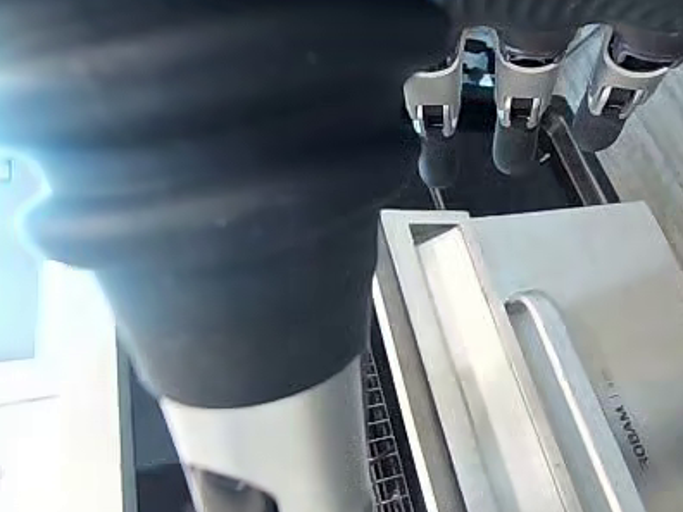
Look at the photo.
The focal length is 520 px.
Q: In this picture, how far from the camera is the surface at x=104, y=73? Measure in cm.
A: It's about 4.8 cm away.
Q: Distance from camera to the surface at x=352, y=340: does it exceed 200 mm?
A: Nope
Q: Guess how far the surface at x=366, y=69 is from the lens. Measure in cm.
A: I'd estimate 5.5 cm.
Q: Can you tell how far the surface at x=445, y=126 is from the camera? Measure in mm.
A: Roughly 153 mm.
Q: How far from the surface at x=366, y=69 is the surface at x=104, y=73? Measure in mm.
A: 25 mm
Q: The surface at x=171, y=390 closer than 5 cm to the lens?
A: Nope
